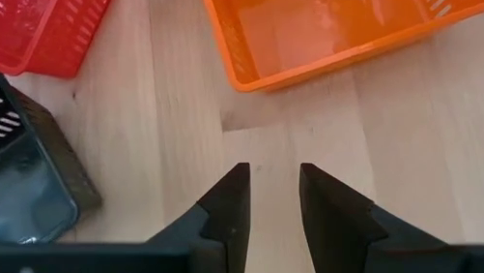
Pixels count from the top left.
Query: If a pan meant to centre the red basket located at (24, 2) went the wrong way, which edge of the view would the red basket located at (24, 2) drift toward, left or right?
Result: left
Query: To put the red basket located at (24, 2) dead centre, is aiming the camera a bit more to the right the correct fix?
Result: no
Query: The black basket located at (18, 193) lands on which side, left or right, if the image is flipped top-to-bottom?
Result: left
